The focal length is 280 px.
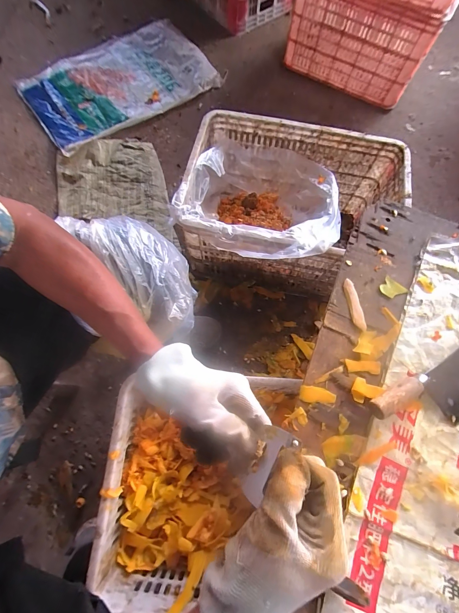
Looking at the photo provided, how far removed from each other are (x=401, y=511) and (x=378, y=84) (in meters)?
1.382

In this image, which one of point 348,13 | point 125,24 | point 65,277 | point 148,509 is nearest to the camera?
point 65,277

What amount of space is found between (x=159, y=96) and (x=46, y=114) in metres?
0.426

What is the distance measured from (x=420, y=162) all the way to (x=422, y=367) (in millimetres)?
958

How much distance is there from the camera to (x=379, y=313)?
47.6cm

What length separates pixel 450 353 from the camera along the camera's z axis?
44.9cm

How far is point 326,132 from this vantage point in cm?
70.8

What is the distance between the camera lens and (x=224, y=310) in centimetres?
84.2

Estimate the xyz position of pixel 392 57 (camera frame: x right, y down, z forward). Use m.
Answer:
(0.590, -0.903, 1.004)

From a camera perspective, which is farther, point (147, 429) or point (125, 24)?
point (125, 24)

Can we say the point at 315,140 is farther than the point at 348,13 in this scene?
No

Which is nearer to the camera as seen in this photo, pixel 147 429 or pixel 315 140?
pixel 147 429

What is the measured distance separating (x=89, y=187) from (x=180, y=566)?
41.88 inches

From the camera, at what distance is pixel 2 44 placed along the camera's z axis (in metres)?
1.108

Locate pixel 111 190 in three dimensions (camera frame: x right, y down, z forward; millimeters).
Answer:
(-405, -400, 954)

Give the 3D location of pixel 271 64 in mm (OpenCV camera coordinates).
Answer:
(168, -962, 1104)

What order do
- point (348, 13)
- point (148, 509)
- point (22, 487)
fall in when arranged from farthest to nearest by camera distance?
point (348, 13)
point (22, 487)
point (148, 509)

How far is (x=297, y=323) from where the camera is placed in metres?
0.829

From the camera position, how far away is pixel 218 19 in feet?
3.766

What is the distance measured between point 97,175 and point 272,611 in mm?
1124

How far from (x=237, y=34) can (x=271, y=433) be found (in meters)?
1.519

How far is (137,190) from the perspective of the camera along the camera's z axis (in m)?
0.952

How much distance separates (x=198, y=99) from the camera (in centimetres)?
105.3
